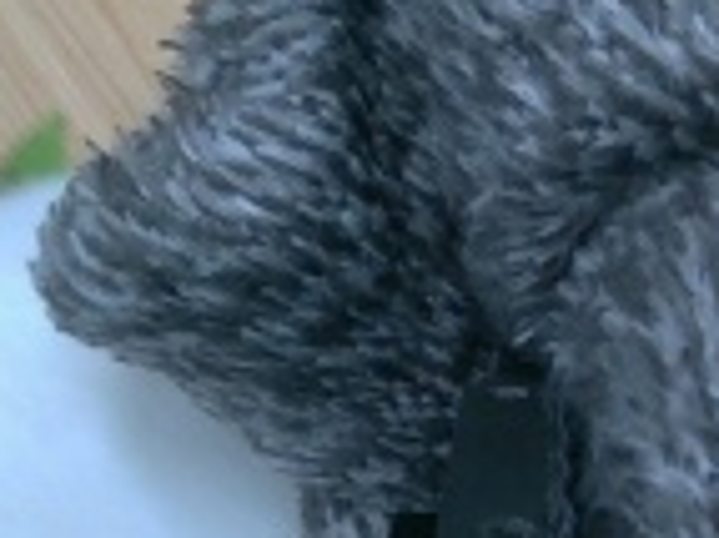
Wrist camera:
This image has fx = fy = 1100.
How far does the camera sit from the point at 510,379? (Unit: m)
Maybe 0.091 m.

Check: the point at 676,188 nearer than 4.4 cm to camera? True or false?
False

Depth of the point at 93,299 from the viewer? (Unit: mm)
Approximately 101 mm.

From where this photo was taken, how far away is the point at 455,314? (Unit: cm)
That's 9.8 cm.

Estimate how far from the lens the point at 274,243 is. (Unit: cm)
The camera is 9.7 cm from the point at 274,243.

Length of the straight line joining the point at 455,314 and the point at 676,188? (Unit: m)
Just about 0.024 m.

